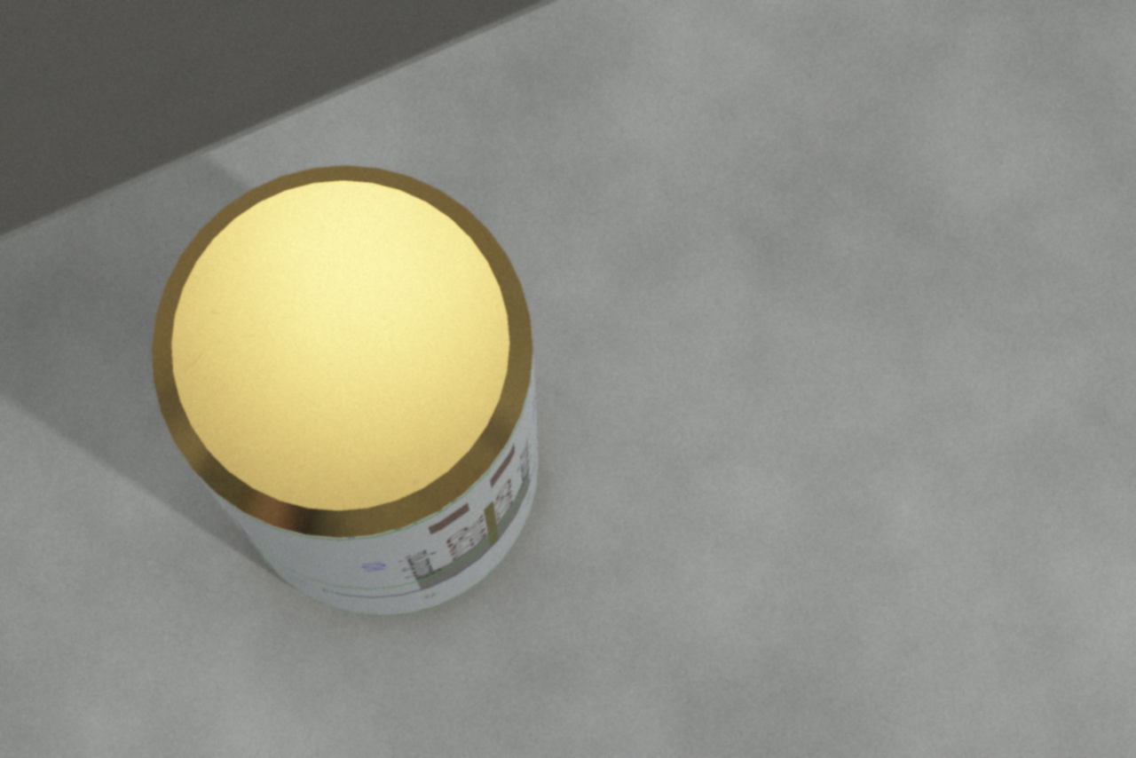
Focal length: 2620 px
Give me the depth of the spot at pixel x=958, y=201. Measure in mm. Format: JSON -> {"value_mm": 581}
Looking at this photo, is the spot at pixel x=215, y=363 farther from the camera than the spot at pixel x=144, y=338? Format: JSON -> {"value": false}
Which sits closer to the camera, the spot at pixel x=915, y=98 or the can near x=355, y=385, in this frame? Format: JSON -> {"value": "can near x=355, y=385"}
From the camera, how far is the spot at pixel x=330, y=156 in mm? Format: JSON -> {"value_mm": 583}
Find which of the spot at pixel x=259, y=680 and the spot at pixel x=420, y=420 lies farther from the camera. Format: JSON -> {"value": "spot at pixel x=259, y=680"}
